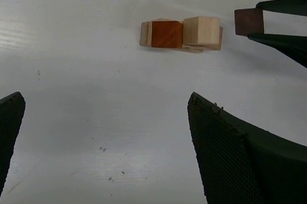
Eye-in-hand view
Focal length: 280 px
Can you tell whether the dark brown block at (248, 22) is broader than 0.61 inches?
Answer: yes
